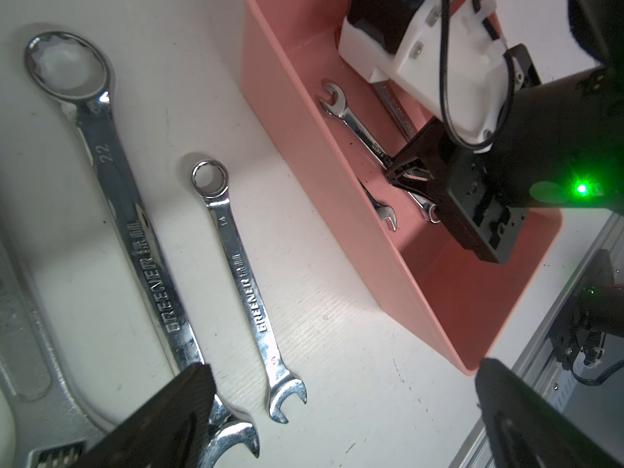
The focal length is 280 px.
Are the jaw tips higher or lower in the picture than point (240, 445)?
higher
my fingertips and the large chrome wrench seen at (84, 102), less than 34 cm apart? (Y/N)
Y
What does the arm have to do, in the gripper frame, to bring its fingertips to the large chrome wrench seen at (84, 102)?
13.4 cm to the left / 7.3 cm up / 8.9 cm forward
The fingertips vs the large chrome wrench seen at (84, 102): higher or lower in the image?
lower
